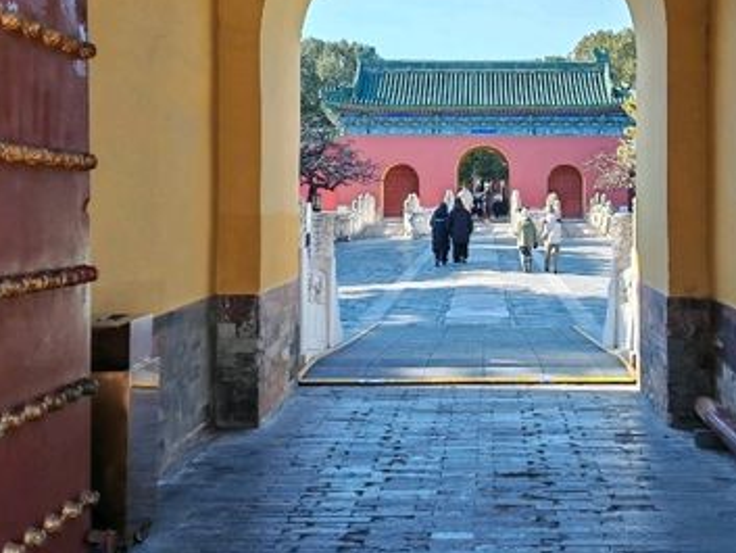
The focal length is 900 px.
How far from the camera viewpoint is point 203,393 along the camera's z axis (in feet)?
15.8

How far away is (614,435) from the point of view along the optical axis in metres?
4.58

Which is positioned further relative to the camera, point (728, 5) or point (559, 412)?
point (559, 412)

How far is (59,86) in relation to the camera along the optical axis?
2.60 metres

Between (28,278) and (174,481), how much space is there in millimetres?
1921

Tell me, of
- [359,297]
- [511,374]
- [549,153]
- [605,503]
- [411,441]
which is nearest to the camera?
[605,503]

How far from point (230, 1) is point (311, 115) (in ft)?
77.2

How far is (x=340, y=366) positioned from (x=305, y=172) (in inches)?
827

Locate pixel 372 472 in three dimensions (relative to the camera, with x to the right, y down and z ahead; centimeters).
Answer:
(3, 86, 410)

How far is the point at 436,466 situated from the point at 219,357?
143cm

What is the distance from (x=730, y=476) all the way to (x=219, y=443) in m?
2.46

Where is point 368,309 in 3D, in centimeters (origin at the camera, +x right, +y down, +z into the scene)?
(2, 41, 1164)

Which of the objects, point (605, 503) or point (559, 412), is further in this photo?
point (559, 412)

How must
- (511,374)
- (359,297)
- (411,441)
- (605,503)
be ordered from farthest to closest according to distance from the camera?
(359,297), (511,374), (411,441), (605,503)

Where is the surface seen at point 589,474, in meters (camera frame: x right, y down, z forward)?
(0.97, 0.87, 3.94)

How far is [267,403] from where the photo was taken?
5.24 metres

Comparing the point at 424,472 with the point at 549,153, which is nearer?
the point at 424,472

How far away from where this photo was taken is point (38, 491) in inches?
101

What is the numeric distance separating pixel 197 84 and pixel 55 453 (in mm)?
2390

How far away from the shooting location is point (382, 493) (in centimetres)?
380

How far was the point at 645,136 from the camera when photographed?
537 cm

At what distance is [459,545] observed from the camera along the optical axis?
125 inches

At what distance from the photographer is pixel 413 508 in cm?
360
